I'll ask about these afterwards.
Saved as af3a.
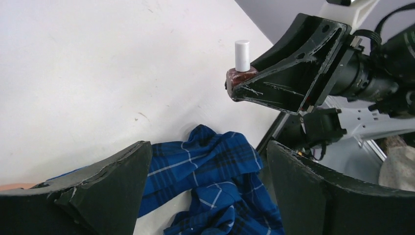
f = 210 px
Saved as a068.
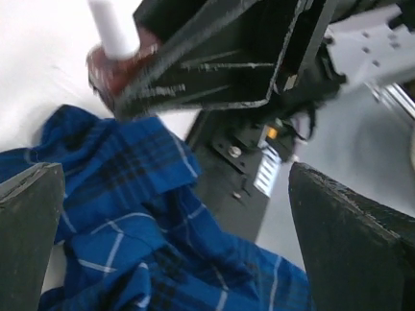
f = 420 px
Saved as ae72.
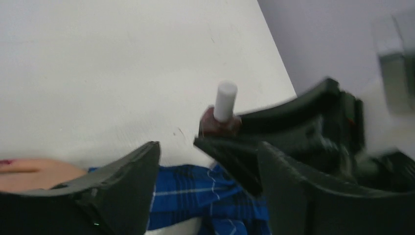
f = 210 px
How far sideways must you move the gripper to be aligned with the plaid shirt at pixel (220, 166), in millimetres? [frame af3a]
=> Right by 20 millimeters.
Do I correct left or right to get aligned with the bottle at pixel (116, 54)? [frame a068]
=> Left.
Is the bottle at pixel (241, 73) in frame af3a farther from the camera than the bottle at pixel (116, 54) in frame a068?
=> Yes.
